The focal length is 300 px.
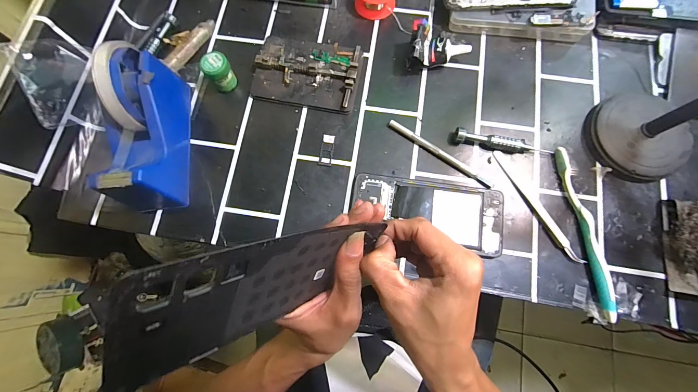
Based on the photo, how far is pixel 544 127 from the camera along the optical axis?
0.360 meters

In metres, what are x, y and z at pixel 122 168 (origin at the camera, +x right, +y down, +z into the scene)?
(-0.222, -0.027, 0.294)

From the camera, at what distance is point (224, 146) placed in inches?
14.17

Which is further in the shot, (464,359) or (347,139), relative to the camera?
(347,139)

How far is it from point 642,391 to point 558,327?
0.308 m

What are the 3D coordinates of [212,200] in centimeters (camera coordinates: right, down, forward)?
(-15.7, 0.5, 34.6)

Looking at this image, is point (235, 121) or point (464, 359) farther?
point (235, 121)

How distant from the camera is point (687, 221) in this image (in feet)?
0.994

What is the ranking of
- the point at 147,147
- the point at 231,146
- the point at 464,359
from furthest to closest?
the point at 231,146
the point at 147,147
the point at 464,359

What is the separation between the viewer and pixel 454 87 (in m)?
0.379

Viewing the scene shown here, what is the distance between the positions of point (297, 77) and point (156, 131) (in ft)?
0.555

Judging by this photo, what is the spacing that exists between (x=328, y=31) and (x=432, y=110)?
175mm

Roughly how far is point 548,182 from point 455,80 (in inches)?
6.53

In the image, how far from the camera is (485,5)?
369 mm

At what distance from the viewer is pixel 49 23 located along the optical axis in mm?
307

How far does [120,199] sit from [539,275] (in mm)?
452

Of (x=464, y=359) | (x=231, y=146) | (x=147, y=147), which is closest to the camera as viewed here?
(x=464, y=359)

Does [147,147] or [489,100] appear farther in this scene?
[489,100]

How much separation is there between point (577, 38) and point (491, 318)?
0.467 metres

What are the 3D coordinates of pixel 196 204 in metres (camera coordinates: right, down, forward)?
(-0.176, 0.010, 0.346)

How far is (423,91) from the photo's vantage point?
376 millimetres

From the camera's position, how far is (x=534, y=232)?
1.089 feet

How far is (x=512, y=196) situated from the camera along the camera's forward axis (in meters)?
0.339
